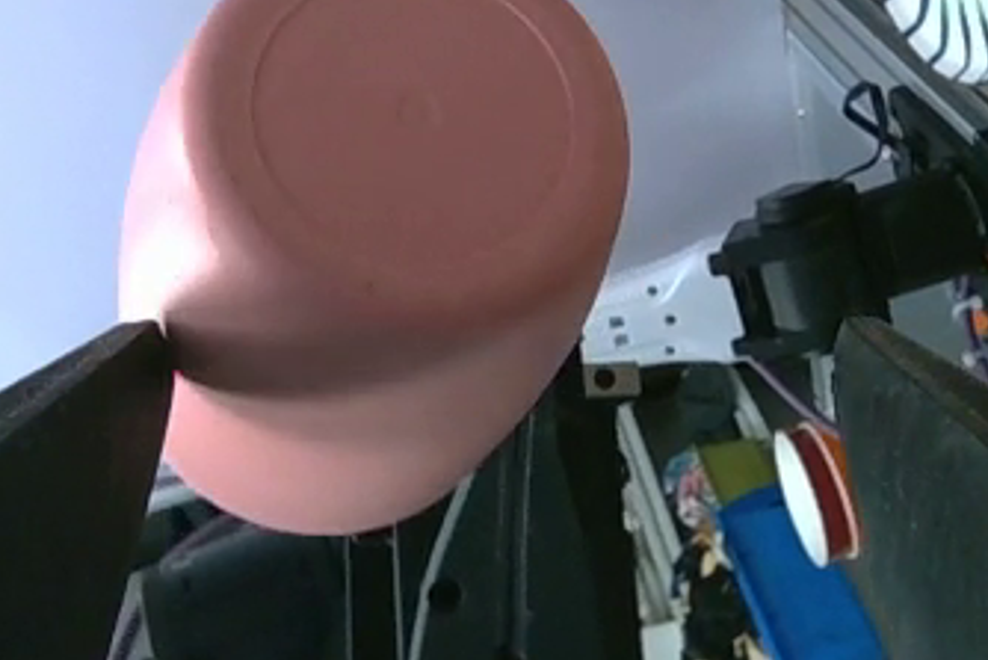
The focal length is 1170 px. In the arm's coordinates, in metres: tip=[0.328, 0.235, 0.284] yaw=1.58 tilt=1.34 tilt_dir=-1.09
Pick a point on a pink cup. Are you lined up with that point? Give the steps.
Pink cup: at (383, 173)
Going straight down, the gripper lands at: (539, 328)
Error right in the image ≈ -0.019 m
Error up in the image ≈ 0.022 m
Image right, in the arm's axes = (cos(yaw), sin(yaw)) = (cos(1.58), sin(1.58)) = (-0.009, 1.000)
Image up, in the arm's axes = (-sin(yaw), cos(yaw)) = (-1.000, -0.009)
Move = error right × image right + error up × image up = -0.019 × (-0.009, 1.000) + 0.022 × (-1.000, -0.009) = (-0.022, -0.019) m
Target = tip + move = (0.328, 0.235) + (-0.022, -0.019) = (0.306, 0.216) m
Distance to move = √((-0.022)² + (-0.019)²) = 0.029 m
Lined up (within 0.02 m)? 0.029 ≥ 0.02, so no
